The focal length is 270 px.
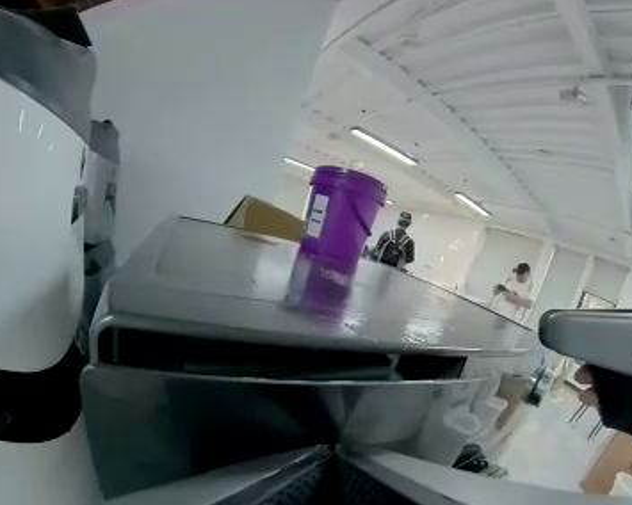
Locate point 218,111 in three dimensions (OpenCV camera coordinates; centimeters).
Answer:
(-49.5, -73.7, 131.5)

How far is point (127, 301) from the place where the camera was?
96mm

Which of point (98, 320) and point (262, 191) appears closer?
point (98, 320)

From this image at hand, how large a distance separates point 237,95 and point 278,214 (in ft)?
2.51

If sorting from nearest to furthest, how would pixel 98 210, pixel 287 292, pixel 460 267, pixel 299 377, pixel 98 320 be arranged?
pixel 98 320 < pixel 299 377 < pixel 287 292 < pixel 98 210 < pixel 460 267

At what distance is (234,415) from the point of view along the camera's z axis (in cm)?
9.6

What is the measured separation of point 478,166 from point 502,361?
424.1 cm

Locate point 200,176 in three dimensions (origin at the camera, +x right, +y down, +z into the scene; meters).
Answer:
(-0.593, -0.404, 1.355)

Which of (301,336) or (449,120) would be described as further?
(449,120)

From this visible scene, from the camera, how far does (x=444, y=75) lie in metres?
2.21

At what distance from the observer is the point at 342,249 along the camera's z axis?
0.55 meters

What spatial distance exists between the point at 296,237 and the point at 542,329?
3.377 feet

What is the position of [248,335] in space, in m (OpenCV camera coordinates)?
(-0.030, 0.035, 0.110)

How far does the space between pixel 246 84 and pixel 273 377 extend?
1603mm

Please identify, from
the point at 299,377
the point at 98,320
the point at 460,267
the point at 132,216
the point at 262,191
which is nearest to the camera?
the point at 98,320

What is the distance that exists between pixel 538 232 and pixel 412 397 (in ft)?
21.49

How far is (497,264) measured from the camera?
17.317 feet

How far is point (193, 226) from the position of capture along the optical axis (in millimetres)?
429

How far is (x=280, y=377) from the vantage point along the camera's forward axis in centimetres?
10.8

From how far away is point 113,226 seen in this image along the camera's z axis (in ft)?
3.38

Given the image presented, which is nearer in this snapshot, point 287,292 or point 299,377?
point 299,377

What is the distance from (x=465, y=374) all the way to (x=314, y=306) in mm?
106

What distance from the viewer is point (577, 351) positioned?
0.340ft
